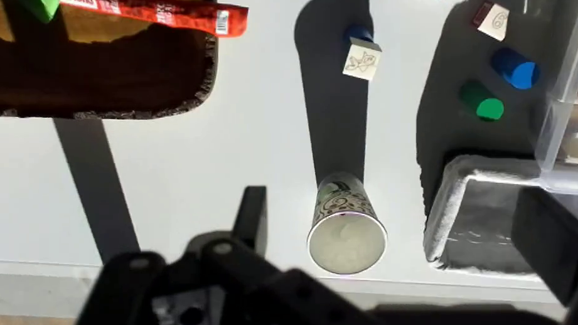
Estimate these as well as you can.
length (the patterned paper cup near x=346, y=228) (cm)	11.8
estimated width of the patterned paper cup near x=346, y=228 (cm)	8.1
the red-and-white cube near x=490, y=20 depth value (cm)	47.5
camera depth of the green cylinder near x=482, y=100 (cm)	48.6
